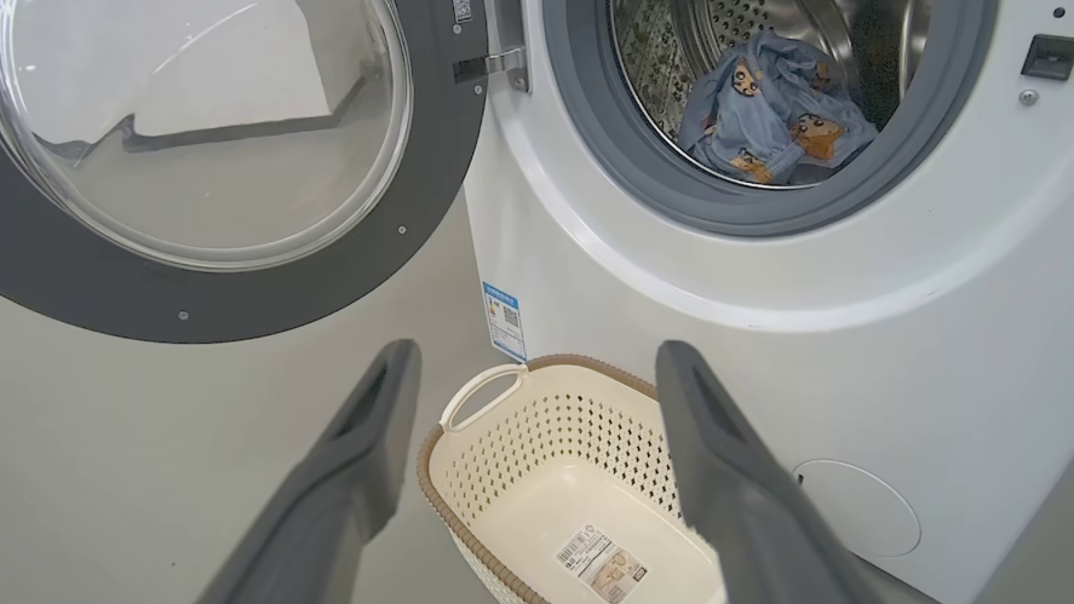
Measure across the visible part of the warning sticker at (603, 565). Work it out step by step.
Real size ~ 6.9 cm
Endpoints: (571, 538), (633, 590)
Apparent size = sqrt((633 - 571)**2 + (590 - 538)**2) = 81 px
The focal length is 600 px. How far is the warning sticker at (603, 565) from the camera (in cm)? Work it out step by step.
Distance from the camera = focal length * real size / apparent size = 600 * 6.9 / 81 = 51.1 cm
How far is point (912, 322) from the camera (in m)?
0.37
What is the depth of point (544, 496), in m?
0.61
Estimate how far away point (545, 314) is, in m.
0.67
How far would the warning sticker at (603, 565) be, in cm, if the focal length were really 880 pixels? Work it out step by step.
Distance from the camera = focal length * real size / apparent size = 880 * 6.9 / 81 = 75.0 cm
